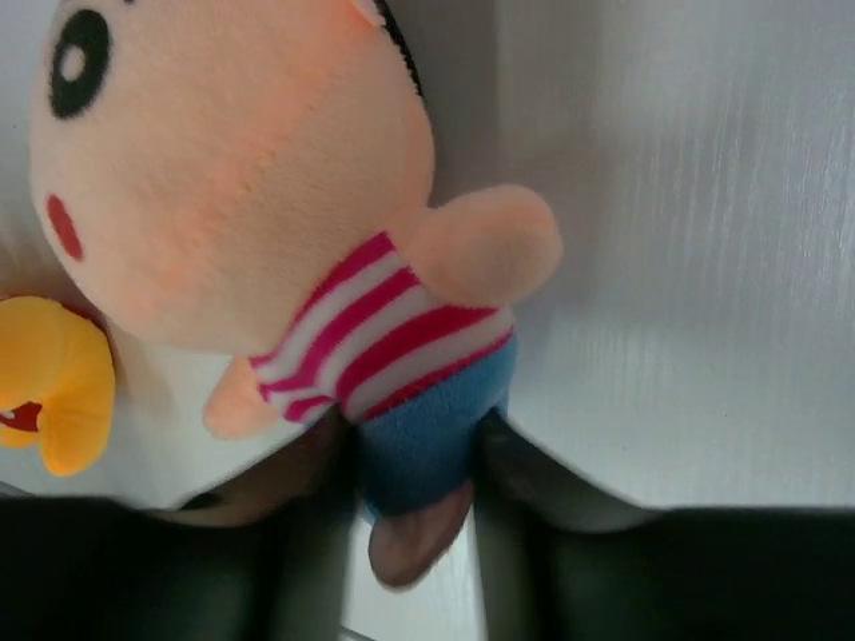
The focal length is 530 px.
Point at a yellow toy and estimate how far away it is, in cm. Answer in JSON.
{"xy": [58, 374], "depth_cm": 27.3}
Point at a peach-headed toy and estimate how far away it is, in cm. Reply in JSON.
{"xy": [233, 152], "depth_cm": 10.2}
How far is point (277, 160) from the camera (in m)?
0.10
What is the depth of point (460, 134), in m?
0.16
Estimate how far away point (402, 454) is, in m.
0.12
